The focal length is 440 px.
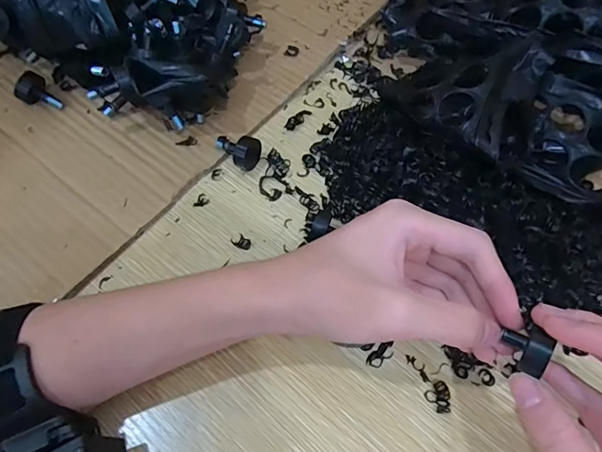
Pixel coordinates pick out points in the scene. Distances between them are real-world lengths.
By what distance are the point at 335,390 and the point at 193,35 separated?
0.292 meters

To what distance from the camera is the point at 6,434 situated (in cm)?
20.7

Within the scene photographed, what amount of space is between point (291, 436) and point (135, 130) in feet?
0.843

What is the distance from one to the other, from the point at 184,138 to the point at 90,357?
0.192 metres

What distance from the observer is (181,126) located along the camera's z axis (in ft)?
1.130

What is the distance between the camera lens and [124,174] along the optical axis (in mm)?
332

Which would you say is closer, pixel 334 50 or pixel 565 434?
pixel 565 434

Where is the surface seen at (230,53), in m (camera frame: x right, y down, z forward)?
(-0.056, -0.137, 0.351)

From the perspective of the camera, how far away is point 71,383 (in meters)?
0.210

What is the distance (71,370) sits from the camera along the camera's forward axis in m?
0.209

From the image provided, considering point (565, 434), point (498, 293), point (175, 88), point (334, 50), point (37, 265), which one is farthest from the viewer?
point (334, 50)

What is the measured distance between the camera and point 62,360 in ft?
0.685

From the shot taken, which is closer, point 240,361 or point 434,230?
point 434,230

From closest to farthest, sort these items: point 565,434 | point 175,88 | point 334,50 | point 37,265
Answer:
point 565,434
point 37,265
point 175,88
point 334,50

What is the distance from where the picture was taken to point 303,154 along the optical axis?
1.146ft

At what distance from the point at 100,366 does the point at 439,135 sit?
0.842 feet

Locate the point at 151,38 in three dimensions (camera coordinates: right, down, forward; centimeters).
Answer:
(-11.2, -14.1, 33.0)

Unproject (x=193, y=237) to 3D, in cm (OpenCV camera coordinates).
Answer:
(-7.7, 0.8, 31.5)

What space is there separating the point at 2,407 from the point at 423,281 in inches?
8.63

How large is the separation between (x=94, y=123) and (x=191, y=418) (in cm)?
24.2

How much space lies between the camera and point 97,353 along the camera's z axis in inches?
8.35

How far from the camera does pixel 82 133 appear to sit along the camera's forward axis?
351 millimetres

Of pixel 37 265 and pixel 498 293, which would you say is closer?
pixel 498 293
